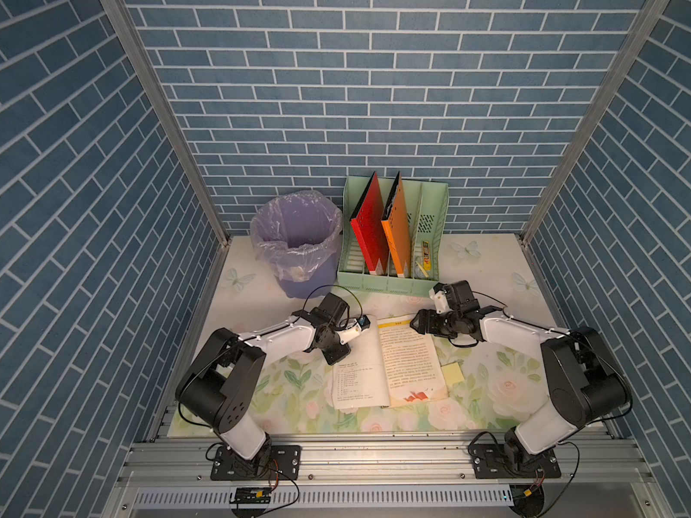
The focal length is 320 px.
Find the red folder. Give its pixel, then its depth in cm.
(369, 223), 87.3 cm
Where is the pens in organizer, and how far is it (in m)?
(426, 265), 1.128 m
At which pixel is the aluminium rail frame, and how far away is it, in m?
(601, 483), 0.773 m
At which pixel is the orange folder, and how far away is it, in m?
(394, 218), 0.879 m
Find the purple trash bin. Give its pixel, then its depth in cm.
(296, 236), 104.0 cm
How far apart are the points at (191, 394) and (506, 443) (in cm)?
62.6
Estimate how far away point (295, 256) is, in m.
0.812
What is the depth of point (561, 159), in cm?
101.6
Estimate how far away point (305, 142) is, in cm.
96.6
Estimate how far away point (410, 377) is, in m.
0.873
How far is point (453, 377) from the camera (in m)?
0.875
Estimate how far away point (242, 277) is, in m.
1.106
